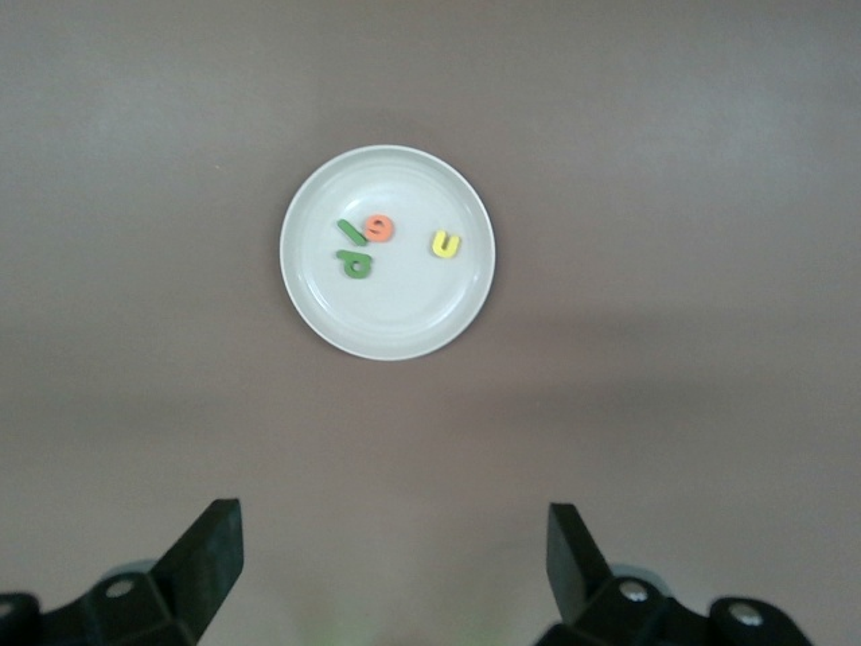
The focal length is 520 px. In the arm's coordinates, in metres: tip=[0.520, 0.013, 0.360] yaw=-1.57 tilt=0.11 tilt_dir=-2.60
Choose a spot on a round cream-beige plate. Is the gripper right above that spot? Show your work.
Round cream-beige plate: pixel (402, 303)
Spot straight below the gripper: (398, 309)
Offset right in the picture ≈ 0.004 m
Offset up in the picture ≈ 0.006 m
Picture right, in the arm's axes = (cos(yaw), sin(yaw)) = (cos(-1.57), sin(-1.57)) = (0.001, -1.000)
Picture up, in the arm's axes = (-sin(yaw), cos(yaw)) = (1.000, 0.001)
Move = offset right · picture right + offset up · picture up = 0.004 · (0.001, -1.000) + 0.006 · (1.000, 0.001) = (0.006, -0.004) m
New position = tip + move = (0.520, 0.013) + (0.006, -0.004) = (0.526, 0.009) m
Length of the move = √(0.006² + (-0.004)²) = 0.007 m
Lined up (within 0.02 m)? 0.007 < 0.02, so yes
